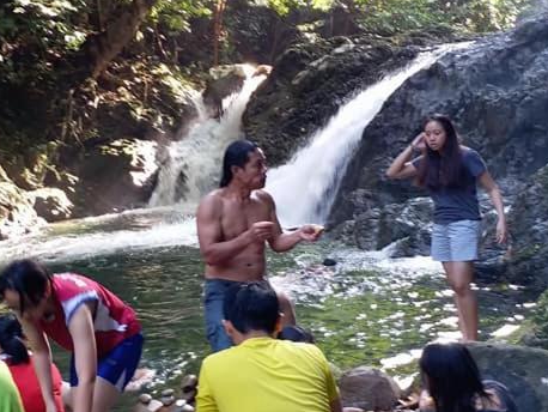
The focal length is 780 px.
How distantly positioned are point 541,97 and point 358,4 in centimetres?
1710

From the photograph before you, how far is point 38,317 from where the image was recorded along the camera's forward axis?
371 cm

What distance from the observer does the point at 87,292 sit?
3720mm

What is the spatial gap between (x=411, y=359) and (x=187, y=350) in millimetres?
2209

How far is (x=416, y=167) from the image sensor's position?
6.34 metres

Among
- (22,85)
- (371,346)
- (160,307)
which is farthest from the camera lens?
(22,85)

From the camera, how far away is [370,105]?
17.5 meters

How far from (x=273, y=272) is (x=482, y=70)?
6480 mm

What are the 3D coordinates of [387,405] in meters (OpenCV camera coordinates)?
(0.77, 1.38, 5.64)

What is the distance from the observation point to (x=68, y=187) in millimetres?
20027

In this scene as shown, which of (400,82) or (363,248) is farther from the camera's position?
(400,82)

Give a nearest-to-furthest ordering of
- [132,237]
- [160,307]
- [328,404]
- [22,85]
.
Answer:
1. [328,404]
2. [160,307]
3. [132,237]
4. [22,85]

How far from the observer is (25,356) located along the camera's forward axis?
4.63m

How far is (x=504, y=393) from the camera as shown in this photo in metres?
3.65

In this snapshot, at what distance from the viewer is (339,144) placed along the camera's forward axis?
1709 cm

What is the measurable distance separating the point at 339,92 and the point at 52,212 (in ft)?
24.7

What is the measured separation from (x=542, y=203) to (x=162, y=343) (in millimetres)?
4807

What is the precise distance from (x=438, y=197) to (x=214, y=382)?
3398 mm

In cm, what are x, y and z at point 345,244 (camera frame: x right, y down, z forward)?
(113, 63, 1313)

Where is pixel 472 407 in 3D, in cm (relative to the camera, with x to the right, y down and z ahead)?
(81, 84, 343)

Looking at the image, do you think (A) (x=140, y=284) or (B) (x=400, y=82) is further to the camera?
(B) (x=400, y=82)

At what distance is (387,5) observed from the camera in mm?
29862

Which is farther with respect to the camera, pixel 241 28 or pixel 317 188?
pixel 241 28
